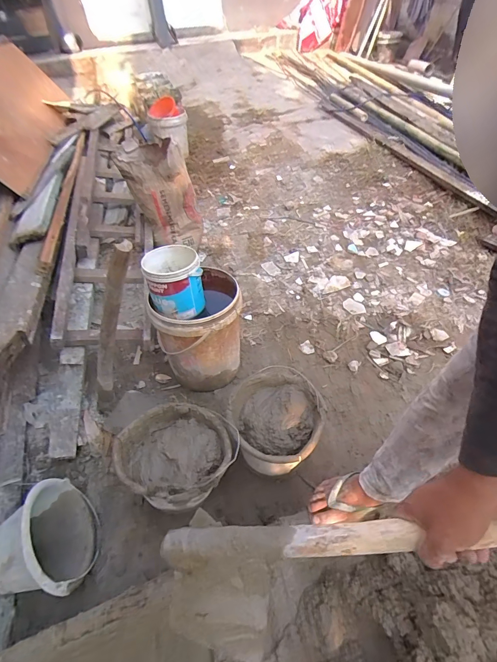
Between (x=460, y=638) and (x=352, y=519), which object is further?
(x=352, y=519)

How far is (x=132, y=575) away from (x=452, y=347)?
1.343m

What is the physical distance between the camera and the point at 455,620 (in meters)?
0.686

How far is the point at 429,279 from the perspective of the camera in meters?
1.680

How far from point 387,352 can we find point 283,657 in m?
1.007

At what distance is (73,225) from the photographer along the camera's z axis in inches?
66.43

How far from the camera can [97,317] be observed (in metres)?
1.614

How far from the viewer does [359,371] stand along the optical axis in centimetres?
134.9

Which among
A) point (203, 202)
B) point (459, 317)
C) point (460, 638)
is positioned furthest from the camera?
point (203, 202)

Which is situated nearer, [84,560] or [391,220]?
[84,560]

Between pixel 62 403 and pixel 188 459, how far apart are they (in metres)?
0.543

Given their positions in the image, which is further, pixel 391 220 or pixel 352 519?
pixel 391 220

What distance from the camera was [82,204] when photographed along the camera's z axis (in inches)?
71.88

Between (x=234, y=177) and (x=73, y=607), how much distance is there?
2.484 meters

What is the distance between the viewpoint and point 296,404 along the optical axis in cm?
105.6

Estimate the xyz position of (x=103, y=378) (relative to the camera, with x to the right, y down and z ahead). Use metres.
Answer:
(-0.461, 0.152, 1.117)

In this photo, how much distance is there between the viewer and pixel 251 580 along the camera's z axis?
65.2 centimetres

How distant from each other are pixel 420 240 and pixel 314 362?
3.414ft

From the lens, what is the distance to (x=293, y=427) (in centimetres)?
101.9

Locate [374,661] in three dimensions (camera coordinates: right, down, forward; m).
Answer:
(0.272, 0.717, 0.759)

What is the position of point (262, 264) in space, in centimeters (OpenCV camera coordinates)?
(7.5, -35.4, 186.1)

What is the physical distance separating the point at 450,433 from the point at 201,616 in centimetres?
51.2

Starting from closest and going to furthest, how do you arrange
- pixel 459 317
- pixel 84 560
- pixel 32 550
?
1. pixel 32 550
2. pixel 84 560
3. pixel 459 317
